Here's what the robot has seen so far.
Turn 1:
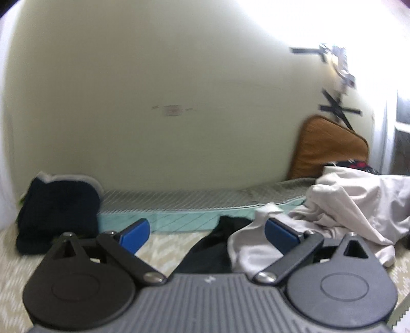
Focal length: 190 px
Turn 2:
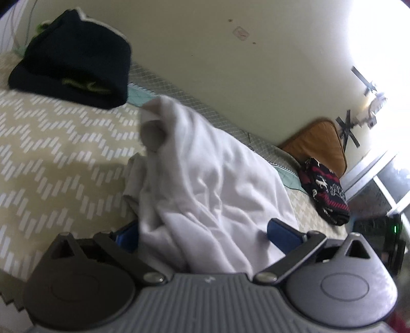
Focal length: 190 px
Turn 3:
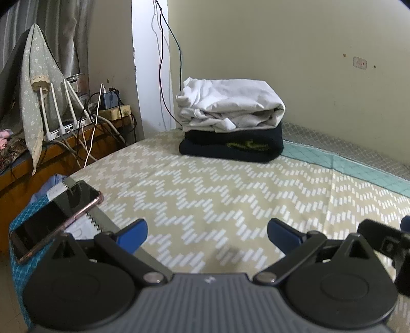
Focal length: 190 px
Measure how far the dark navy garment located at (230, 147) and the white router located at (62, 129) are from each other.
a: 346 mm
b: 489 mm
b
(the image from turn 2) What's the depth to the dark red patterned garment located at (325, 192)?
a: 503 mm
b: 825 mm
a
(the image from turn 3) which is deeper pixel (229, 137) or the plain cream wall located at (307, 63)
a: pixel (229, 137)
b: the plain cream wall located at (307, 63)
b
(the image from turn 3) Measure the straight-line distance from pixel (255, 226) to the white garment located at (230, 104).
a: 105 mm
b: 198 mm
b
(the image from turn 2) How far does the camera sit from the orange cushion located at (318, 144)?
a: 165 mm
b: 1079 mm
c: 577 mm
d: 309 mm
c
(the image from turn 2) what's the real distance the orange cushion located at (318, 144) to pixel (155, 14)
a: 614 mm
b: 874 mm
a
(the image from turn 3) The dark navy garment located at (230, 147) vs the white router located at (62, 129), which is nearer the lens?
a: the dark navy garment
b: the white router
a
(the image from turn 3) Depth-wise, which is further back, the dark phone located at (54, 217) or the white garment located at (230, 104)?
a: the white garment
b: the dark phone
a
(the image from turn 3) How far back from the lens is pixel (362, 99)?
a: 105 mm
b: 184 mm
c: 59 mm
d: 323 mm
d
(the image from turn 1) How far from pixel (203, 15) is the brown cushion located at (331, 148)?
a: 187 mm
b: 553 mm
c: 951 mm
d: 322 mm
b
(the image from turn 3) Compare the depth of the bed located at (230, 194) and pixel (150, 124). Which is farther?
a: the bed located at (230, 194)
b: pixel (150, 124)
b
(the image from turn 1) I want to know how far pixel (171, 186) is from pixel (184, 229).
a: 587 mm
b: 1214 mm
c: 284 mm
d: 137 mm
d
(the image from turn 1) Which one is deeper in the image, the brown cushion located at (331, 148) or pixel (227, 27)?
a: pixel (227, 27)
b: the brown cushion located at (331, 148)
b
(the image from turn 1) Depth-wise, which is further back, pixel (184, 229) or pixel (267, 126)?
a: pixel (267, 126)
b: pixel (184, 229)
a
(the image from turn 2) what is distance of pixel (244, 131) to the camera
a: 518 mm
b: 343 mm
a
